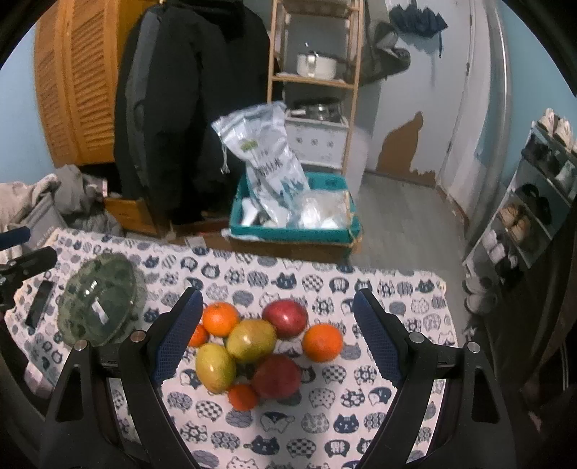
From the look of it, the spot at pixel (215, 80) is 50.1 centimetres from the camera.
The distance from the camera to the spot at pixel (432, 244) is 106.0 centimetres.
Between the spot at pixel (286, 54) and the spot at pixel (173, 180), the one closer to the camera is the spot at pixel (173, 180).
The actual distance between the spot at pixel (432, 244) and the spot at pixel (286, 54) is close to 124.4 centimetres.
The distance from the camera to the spot at pixel (364, 301) comes out to 10.3 centimetres.
The distance separating the spot at pixel (364, 301) and the spot at pixel (173, 180) is roughly 67.4 centimetres.
The estimated depth of the spot at pixel (200, 86) from the camera is 49.7 centimetres.
The spot at pixel (412, 231) has a depth from the camera of 113.9 centimetres.
